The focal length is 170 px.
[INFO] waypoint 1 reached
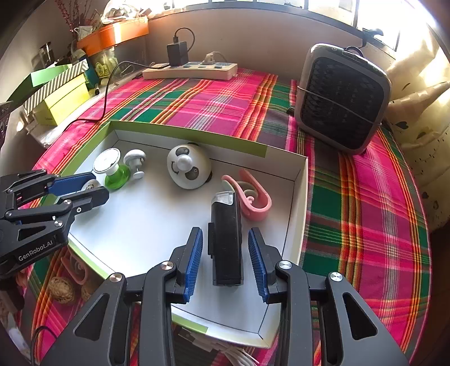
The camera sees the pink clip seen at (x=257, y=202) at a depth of fourteen centimetres.
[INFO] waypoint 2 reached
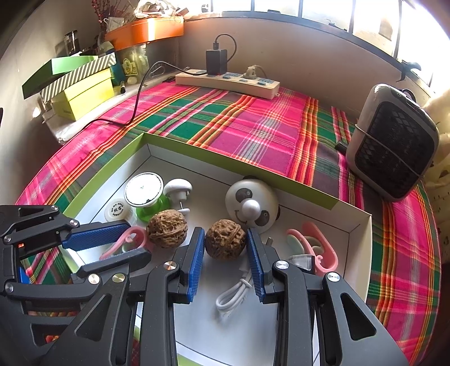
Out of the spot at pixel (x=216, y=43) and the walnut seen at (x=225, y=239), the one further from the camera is the spot at pixel (x=216, y=43).
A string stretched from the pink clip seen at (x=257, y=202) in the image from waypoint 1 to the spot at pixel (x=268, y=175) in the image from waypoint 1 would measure four centimetres.
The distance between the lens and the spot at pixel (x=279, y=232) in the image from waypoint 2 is fourteen centimetres.
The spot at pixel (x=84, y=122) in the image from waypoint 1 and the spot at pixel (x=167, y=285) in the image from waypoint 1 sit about thirty-eight centimetres from each other.
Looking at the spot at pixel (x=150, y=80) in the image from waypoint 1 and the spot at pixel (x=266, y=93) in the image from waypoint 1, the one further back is the spot at pixel (x=150, y=80) in the image from waypoint 1.
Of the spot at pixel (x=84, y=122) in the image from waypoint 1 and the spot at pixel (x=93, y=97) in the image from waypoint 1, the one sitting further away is the spot at pixel (x=93, y=97) in the image from waypoint 1.
